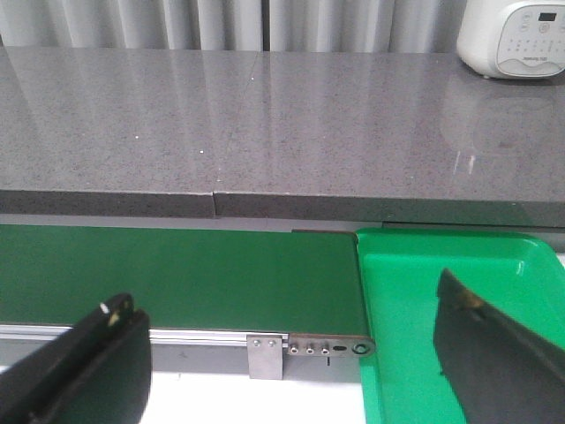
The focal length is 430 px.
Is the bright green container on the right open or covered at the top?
Open

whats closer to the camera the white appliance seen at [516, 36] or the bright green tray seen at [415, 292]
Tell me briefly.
It's the bright green tray.

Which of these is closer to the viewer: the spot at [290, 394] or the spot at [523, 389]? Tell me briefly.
It looks like the spot at [523, 389] is nearer.

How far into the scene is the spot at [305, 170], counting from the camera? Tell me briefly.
Roughly 603 mm from the viewpoint.

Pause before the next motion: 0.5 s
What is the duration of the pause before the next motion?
0.5 s

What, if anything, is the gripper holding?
Nothing

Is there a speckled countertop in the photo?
Yes, there is.

